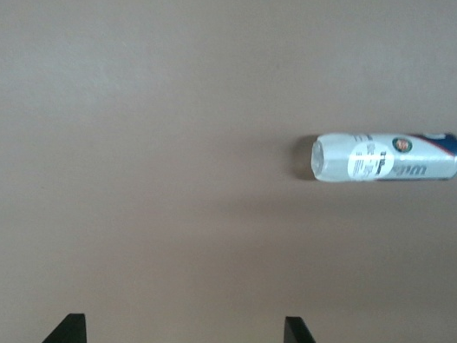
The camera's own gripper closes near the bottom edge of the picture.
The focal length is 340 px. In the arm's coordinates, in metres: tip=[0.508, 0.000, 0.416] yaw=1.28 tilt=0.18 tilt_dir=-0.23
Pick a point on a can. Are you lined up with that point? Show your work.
Can: pixel (342, 157)
Where the gripper would land: (197, 178)
Error right in the picture ≈ 0.217 m
Error up in the picture ≈ 0.038 m
Picture right, in the arm's axes = (cos(yaw), sin(yaw)) = (cos(1.28), sin(1.28)) = (0.287, 0.958)
Picture up, in the arm's axes = (-sin(yaw), cos(yaw)) = (-0.958, 0.287)
Move = error right · picture right + error up · picture up = 0.217 · (0.287, 0.958) + 0.038 · (-0.958, 0.287) = (0.026, 0.219) m
Target = tip + move = (0.508, 0.000) + (0.026, 0.219) = (0.534, 0.219) m
Distance to move = √(0.026² + 0.219²) = 0.221 m
Lined up (within 0.02 m)? 0.221 ≥ 0.02, so no
